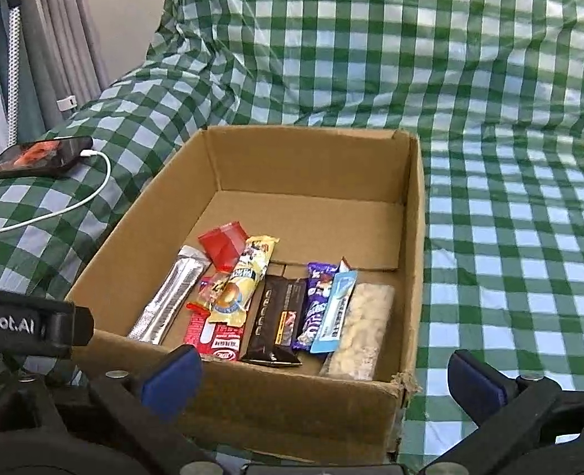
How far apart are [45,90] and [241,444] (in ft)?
2.956

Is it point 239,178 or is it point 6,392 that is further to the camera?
point 239,178

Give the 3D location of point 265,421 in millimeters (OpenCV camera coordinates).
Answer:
(-21, 135, 287)

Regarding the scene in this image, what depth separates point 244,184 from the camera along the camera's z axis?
57.5cm

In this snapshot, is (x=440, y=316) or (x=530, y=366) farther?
(x=440, y=316)

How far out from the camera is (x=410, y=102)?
71.0 cm

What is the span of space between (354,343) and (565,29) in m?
0.677

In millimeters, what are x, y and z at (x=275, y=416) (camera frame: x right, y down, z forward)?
(-13, 126, 277)

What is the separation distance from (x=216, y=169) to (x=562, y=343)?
483 millimetres

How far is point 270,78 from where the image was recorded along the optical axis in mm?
747

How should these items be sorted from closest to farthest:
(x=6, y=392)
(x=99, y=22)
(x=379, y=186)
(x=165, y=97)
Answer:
(x=6, y=392), (x=379, y=186), (x=165, y=97), (x=99, y=22)

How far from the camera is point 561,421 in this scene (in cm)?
7.0

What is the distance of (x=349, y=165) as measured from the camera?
0.515m

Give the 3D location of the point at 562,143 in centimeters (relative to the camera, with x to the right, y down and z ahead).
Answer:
(48.3, -17.5, 62.6)

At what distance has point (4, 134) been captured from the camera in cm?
95.9

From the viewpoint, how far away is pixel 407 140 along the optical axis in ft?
1.535

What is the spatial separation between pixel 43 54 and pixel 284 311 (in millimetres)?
838

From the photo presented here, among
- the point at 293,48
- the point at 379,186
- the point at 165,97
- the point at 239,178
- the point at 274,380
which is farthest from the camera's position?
the point at 293,48

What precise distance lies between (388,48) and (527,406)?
728 millimetres

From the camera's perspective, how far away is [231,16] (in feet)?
2.344

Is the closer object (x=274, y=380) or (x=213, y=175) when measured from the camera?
(x=274, y=380)

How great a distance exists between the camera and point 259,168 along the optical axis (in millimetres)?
553

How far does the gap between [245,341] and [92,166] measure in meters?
0.292
